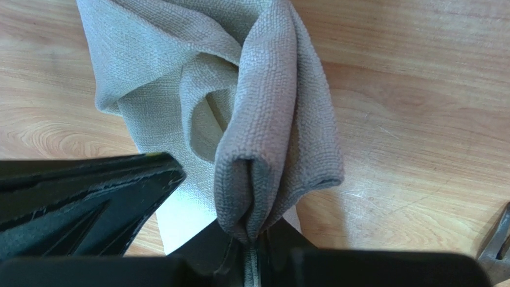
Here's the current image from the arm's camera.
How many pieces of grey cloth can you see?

There is one piece of grey cloth.

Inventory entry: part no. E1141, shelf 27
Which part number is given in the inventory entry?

E1141

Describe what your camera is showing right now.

A bunched-up grey cloth lies over something white on a wood-grain surface, with black gripper parts at the left and bottom and part of a metallic object at the right edge.

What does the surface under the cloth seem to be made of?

Wood, or a wood-look material.

